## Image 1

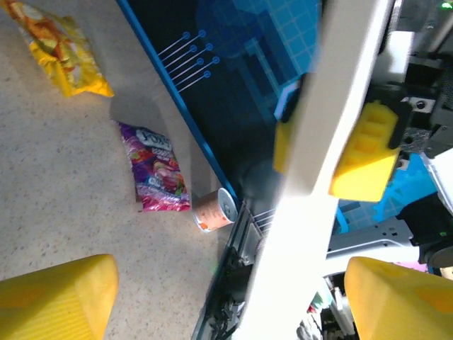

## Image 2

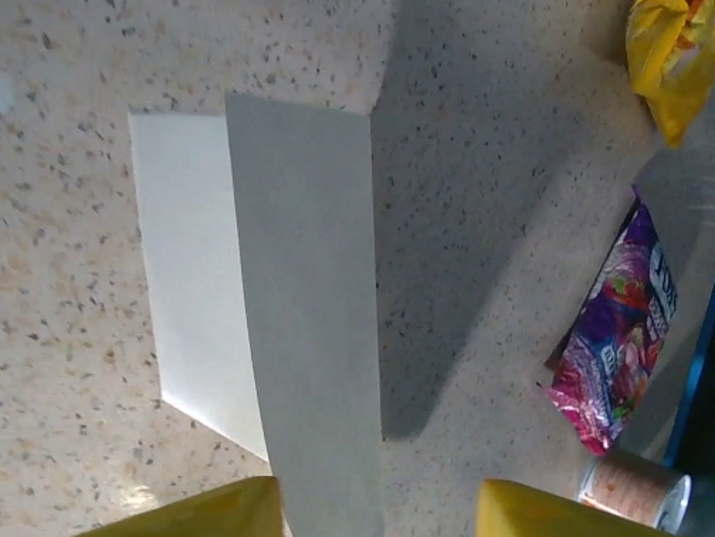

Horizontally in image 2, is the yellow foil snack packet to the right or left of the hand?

Right.

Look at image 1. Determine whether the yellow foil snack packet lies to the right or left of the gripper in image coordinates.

Left.

